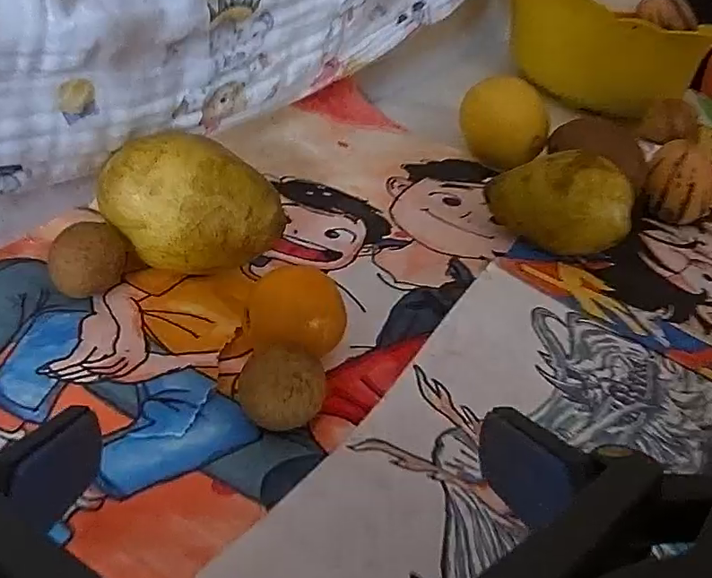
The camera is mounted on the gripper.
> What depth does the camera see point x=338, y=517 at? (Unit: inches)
Depth: 6.7in.
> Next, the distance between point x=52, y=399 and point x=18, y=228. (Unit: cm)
About 8.9cm, straight-line.
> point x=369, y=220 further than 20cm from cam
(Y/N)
Y
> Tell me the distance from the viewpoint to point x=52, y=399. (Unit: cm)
Approximately 18.0cm.
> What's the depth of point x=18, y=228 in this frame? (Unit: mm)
Approximately 235mm.
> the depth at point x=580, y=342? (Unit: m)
Close to 0.257m.
